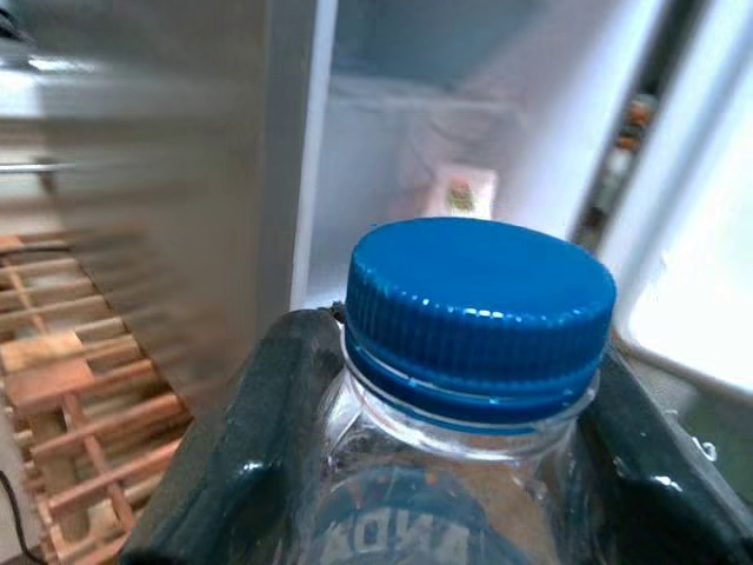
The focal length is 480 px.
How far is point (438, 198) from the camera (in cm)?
51.2
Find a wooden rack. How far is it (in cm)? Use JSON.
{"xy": [98, 420], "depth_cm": 34.3}
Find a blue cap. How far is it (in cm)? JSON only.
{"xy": [477, 318], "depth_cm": 5.5}
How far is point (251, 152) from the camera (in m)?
0.22
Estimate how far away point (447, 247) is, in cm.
7.1
